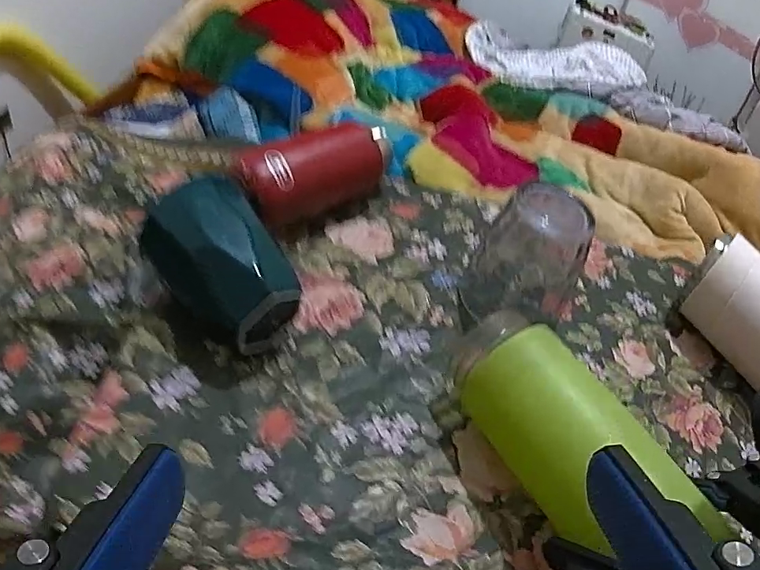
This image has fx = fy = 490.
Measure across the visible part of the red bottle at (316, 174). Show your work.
Actual span ≈ 5.8 cm
Endpoints: (304, 133), (327, 211)
Span in pixels = √((327 - 304)² + (211 - 133)²) = 81 px
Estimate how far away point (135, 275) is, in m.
0.333
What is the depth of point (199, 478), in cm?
21.8
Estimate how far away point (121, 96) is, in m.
0.668
